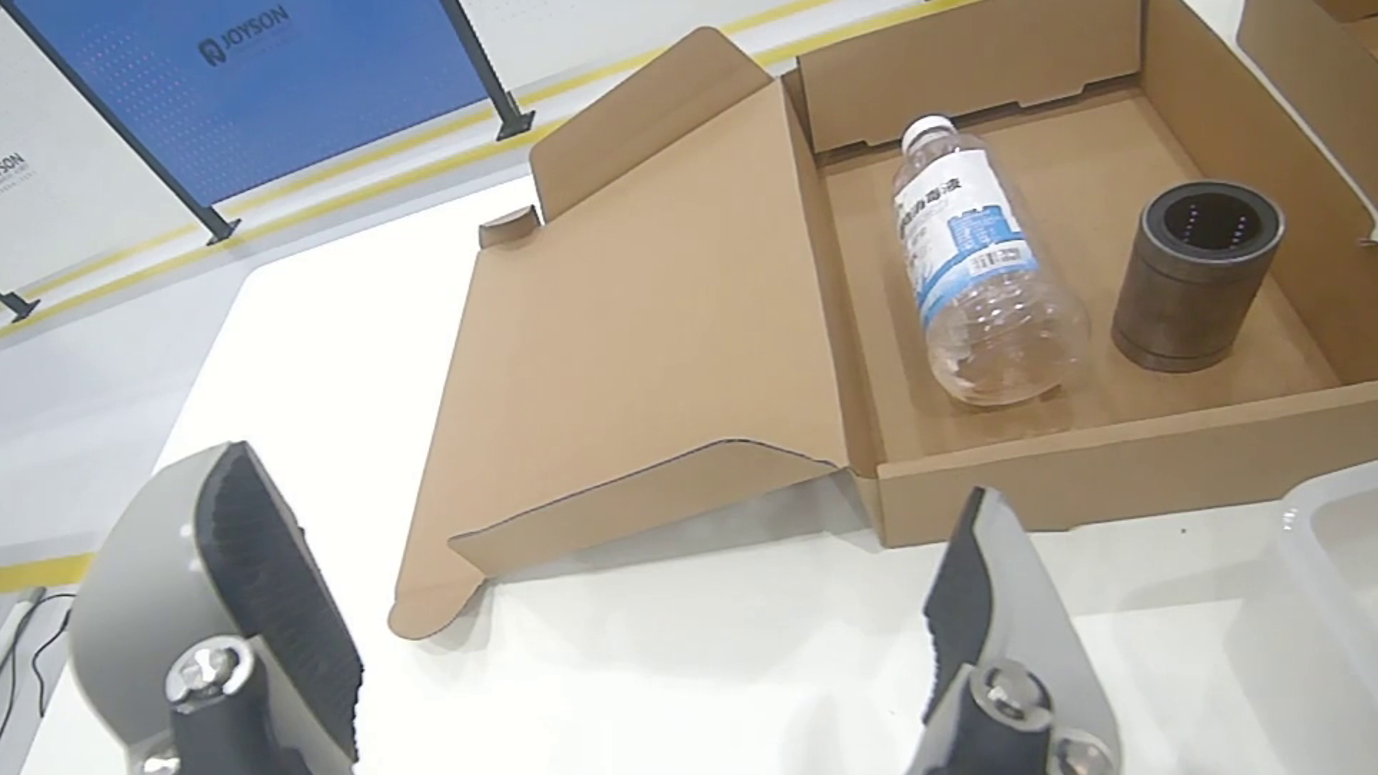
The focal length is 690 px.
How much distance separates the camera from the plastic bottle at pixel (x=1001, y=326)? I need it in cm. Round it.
29 centimeters
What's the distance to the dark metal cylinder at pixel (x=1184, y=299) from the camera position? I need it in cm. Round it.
28 centimeters
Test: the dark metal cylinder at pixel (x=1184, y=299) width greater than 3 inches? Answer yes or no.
no
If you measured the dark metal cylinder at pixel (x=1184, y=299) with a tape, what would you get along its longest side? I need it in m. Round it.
0.08 meters
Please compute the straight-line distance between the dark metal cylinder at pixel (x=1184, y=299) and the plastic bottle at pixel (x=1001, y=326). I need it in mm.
74 millimeters
